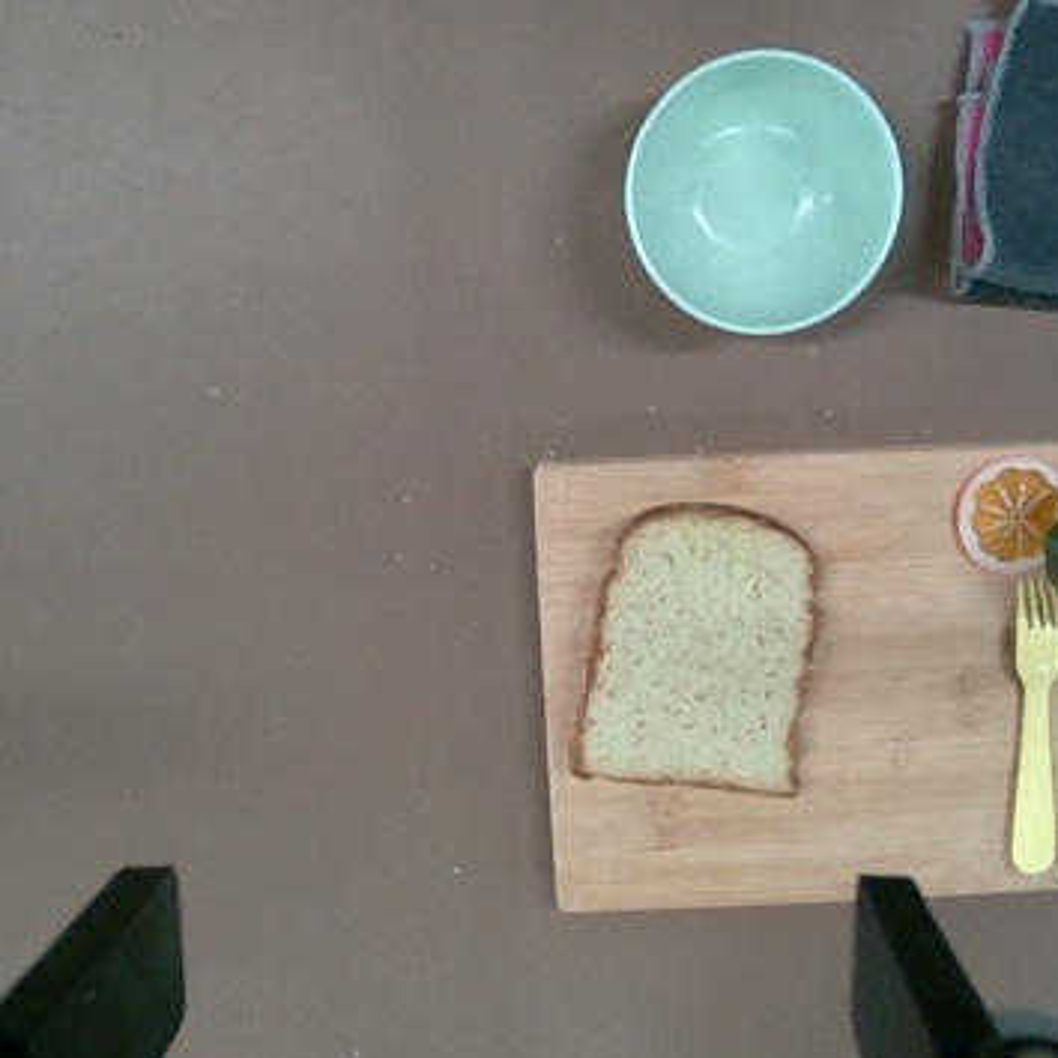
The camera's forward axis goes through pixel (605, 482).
Input: What translation vector, in centimeters, points from the camera to the orange slice? Axes: x right, y down, z forward.
Output: 19.7, 0.8, 55.9
